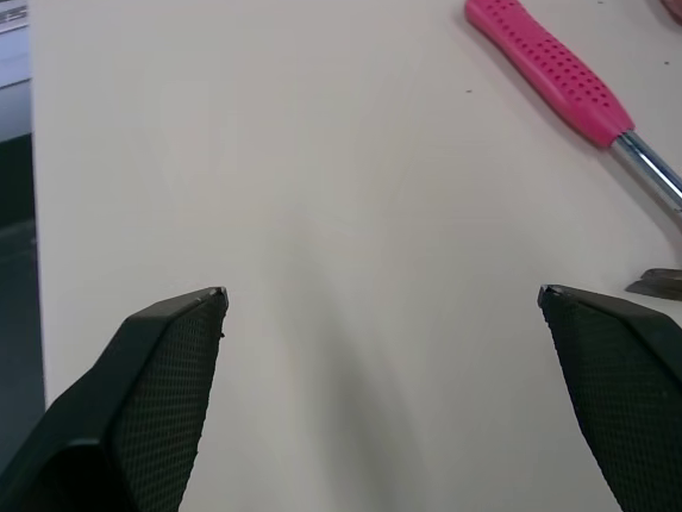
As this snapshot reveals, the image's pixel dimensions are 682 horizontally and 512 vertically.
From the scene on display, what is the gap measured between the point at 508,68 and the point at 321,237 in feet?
0.39

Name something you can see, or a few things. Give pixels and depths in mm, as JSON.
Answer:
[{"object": "hammer", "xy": [599, 105], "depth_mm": 191}]

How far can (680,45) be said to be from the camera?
208 millimetres

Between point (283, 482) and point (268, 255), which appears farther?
point (268, 255)

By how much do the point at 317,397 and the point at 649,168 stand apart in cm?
15.5

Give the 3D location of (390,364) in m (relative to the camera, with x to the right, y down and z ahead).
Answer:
(0.017, 0.039, 0.165)

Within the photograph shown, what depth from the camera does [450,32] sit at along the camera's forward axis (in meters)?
0.23

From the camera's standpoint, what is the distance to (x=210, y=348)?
0.09 meters

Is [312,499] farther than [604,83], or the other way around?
[604,83]

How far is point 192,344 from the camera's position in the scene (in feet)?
0.27

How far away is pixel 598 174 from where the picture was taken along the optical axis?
186 mm

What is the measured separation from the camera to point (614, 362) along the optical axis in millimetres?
74

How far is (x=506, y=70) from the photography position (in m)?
0.21

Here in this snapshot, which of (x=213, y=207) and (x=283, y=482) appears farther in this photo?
(x=213, y=207)

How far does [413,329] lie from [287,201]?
0.08 meters

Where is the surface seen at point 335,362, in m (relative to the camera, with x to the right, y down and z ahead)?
(-0.002, 0.038, 0.168)

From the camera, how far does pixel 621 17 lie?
0.22 meters

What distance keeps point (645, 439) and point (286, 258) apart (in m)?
0.14
